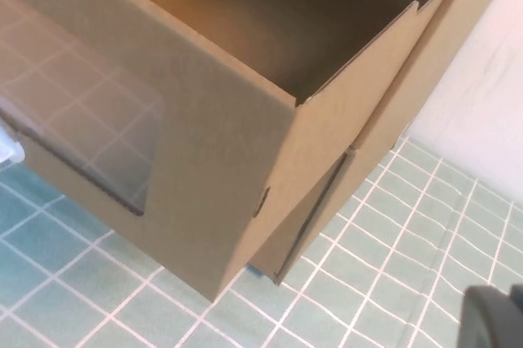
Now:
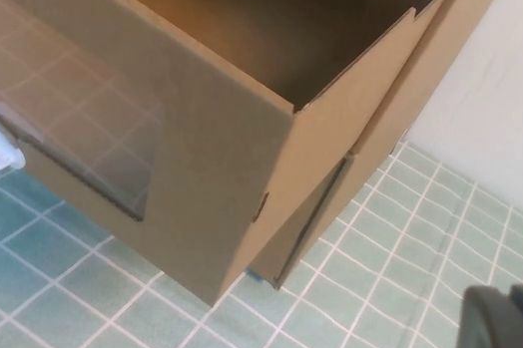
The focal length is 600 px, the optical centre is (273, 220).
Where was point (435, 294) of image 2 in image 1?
[436, 290]
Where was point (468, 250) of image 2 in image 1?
[469, 246]
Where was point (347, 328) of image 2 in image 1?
[348, 324]
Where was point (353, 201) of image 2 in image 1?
[354, 197]
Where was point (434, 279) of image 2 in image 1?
[435, 275]
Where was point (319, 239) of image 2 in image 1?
[320, 235]
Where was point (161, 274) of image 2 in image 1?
[161, 269]
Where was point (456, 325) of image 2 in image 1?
[457, 321]
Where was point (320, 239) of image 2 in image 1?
[321, 235]
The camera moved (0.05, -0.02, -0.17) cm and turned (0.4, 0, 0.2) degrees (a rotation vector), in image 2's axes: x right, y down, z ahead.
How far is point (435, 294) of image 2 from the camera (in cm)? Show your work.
In image 1: (436, 290)
Lens distortion: small
Without the rotation = (436, 290) rotated by (-0.4, 0, -0.2) degrees = (436, 294)
Disparity in x = 436 - 435 = 1 px, too small to triangulate
Depth ≈ 55.6 cm
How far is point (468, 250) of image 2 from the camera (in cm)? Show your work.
In image 1: (469, 246)
Lens distortion: small
Without the rotation = (469, 246) rotated by (-0.4, 0, -0.2) degrees = (469, 250)
Disparity in x = 469 - 468 = 1 px, too small to triangulate
Depth ≈ 62.6 cm
